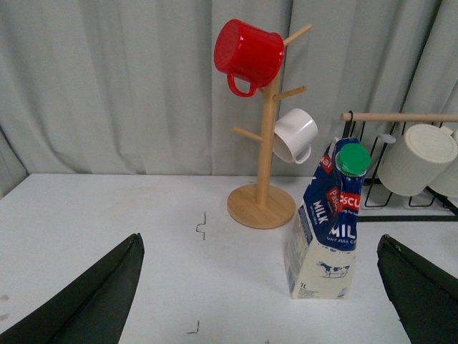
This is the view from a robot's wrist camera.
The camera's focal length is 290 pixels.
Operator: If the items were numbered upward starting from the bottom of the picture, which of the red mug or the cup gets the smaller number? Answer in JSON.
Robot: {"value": "the cup"}
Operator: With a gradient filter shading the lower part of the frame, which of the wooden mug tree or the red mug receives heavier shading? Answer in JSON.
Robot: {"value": "the wooden mug tree"}
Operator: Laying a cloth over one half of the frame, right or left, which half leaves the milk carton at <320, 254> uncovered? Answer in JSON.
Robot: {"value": "left"}
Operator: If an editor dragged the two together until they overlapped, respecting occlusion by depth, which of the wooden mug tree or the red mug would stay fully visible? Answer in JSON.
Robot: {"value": "the red mug"}
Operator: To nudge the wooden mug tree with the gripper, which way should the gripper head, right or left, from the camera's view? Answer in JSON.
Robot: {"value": "right"}
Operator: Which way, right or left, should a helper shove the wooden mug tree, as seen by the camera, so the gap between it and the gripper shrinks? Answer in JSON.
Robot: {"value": "left"}
